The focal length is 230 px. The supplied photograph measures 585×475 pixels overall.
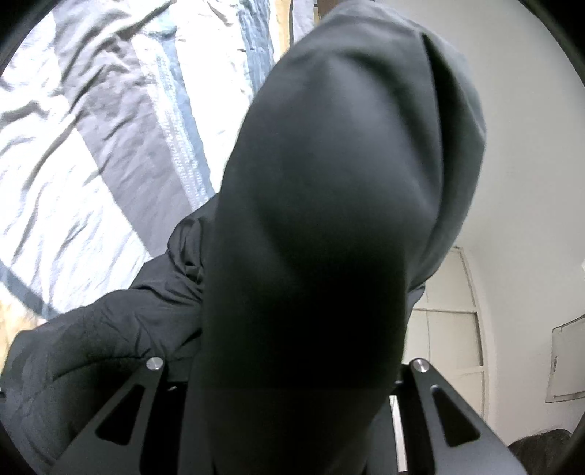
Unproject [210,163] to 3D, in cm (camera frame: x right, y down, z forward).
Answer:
(-18.3, -19.1, 47.7)

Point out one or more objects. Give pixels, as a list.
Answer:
- large dark garment (329,219)

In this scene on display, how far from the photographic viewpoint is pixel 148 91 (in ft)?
0.776

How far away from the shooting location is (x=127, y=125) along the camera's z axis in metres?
0.224

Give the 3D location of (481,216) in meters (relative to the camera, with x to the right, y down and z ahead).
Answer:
(1.873, -0.287, 1.594)

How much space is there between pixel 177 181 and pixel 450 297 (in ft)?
7.117

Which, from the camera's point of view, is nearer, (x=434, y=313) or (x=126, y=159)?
(x=126, y=159)

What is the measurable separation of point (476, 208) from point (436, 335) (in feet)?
4.174

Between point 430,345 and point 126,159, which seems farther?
point 430,345

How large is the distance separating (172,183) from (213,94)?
24.0 cm

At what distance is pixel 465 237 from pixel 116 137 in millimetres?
2738

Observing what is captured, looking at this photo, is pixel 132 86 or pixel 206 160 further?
pixel 206 160

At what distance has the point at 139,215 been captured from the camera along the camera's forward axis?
0.965ft

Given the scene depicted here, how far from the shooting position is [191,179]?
0.419 meters

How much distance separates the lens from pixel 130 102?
0.213 meters

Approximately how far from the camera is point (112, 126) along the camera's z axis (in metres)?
0.199

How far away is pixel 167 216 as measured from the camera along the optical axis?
364mm

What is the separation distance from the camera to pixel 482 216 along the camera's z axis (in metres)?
1.582
